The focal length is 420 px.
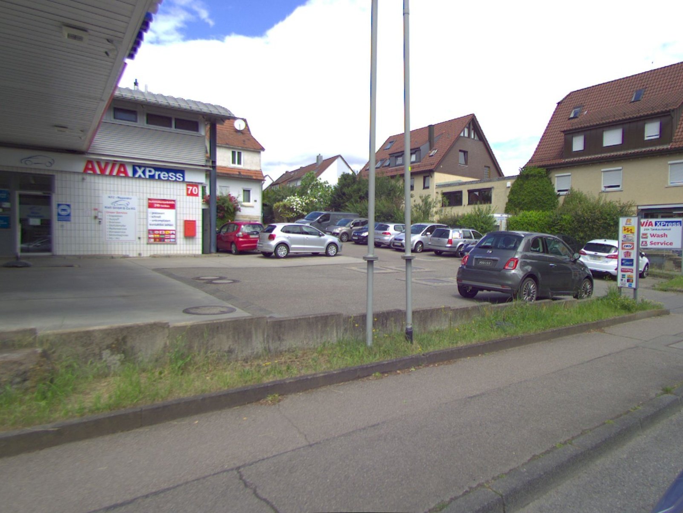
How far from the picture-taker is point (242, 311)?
19.9 feet

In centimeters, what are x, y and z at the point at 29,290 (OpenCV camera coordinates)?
(-505, 53, 715)

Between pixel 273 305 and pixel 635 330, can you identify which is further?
pixel 635 330

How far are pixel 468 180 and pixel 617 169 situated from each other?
487 inches

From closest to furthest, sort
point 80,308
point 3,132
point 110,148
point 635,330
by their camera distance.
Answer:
point 80,308 → point 635,330 → point 3,132 → point 110,148

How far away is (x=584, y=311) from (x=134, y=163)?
16.3 m

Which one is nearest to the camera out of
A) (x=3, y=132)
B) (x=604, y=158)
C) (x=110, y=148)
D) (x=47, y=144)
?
(x=3, y=132)

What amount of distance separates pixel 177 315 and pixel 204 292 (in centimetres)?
207

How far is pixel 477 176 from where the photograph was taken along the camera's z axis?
4393cm

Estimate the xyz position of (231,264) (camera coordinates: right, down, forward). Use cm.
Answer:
(-368, 27, 1447)

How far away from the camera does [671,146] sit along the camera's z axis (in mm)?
24068

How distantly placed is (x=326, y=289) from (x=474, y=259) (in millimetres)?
3104

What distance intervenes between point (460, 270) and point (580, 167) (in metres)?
25.3

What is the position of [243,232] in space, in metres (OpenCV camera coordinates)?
(-4.42, -1.04, 19.39)

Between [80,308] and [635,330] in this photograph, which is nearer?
[80,308]

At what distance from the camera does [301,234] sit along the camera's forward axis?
18238 millimetres

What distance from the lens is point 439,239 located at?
2171cm

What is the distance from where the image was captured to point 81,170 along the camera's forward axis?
16.1m

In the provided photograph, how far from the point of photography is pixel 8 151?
14931 millimetres

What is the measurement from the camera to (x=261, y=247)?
18100 mm

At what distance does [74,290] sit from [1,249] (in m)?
10.4

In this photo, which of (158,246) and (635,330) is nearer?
(635,330)

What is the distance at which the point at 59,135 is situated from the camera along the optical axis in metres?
13.9
